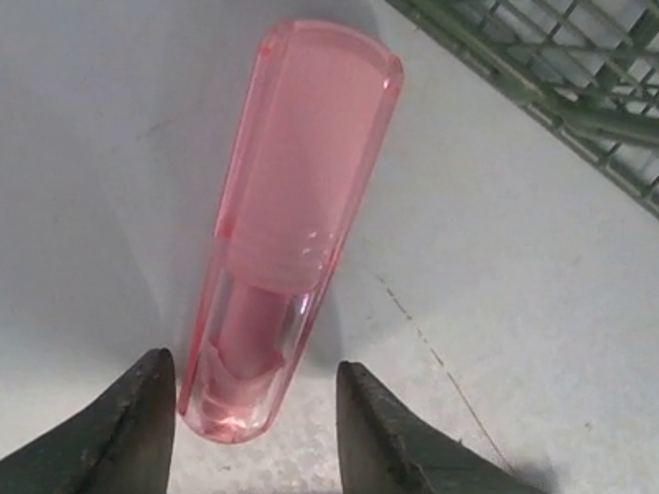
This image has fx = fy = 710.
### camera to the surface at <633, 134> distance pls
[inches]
It's about 4.9 inches away.

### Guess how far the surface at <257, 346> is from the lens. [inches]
The surface at <257, 346> sits about 5.5 inches away.

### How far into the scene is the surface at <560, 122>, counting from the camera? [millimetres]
Around 143 millimetres.

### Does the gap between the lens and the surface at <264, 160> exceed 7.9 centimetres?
Yes

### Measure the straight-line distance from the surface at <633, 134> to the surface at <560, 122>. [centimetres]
Just about 2.0 centimetres.

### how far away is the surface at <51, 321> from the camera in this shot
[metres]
It's roughly 0.137 metres from the lens.

